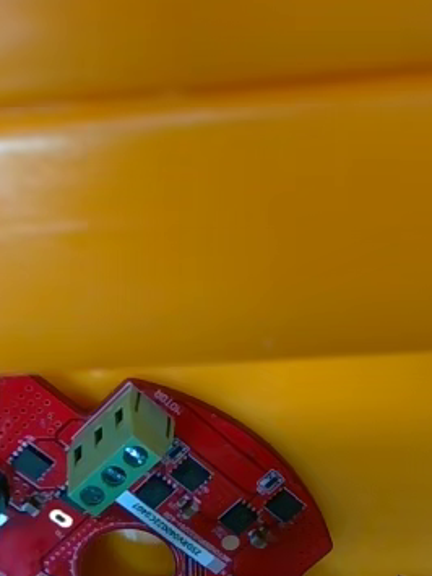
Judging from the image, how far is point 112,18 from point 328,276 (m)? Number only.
0.051
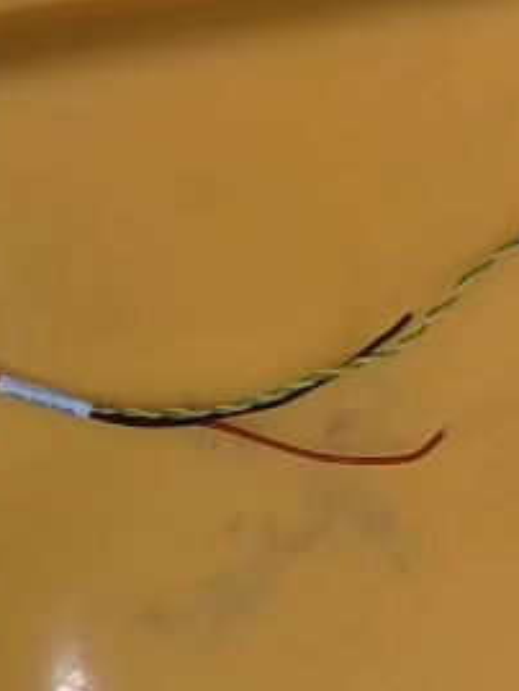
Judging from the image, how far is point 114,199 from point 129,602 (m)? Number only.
0.111
